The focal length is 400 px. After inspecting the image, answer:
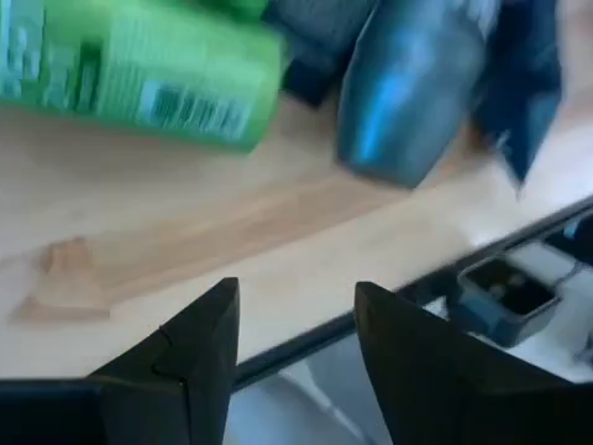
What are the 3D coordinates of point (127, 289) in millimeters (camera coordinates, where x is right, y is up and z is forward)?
(-66, -26, 151)

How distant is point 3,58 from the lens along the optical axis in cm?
8.1

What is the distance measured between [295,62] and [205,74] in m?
0.046

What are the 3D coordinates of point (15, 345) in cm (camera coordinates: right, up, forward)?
(-10.3, -4.5, 13.6)

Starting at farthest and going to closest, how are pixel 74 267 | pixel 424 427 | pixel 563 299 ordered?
pixel 563 299 → pixel 74 267 → pixel 424 427

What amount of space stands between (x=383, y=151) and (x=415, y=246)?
0.118m

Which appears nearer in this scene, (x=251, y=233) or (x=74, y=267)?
(x=74, y=267)

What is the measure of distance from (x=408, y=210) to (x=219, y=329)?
16.4 cm

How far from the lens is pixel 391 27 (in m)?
0.131

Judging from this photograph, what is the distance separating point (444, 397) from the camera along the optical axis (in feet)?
0.217

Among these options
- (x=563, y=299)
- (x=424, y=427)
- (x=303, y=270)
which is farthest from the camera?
(x=563, y=299)

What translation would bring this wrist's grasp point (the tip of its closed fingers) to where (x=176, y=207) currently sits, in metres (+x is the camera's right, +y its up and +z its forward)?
(-0.045, 0.026, 0.035)

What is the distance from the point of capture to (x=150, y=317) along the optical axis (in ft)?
0.533

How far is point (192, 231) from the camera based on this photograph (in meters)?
0.154

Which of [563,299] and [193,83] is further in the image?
[563,299]

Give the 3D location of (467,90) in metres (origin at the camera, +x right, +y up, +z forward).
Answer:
(0.059, 0.045, 0.144)

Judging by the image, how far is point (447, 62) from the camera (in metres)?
0.132

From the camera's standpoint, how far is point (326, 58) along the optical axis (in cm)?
14.1

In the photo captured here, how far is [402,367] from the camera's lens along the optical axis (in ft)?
0.262

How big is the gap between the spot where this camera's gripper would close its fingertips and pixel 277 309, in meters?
0.095

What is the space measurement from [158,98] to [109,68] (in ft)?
0.044

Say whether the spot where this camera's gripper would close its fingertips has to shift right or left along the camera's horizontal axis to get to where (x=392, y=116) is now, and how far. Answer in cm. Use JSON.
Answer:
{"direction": "right", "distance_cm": 3.0}

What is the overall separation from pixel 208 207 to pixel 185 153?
24 millimetres

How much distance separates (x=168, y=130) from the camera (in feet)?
0.349

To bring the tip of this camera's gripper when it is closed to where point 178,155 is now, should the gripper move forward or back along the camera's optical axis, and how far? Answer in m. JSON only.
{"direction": "forward", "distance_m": 0.027}

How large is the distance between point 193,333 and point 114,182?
0.078 metres
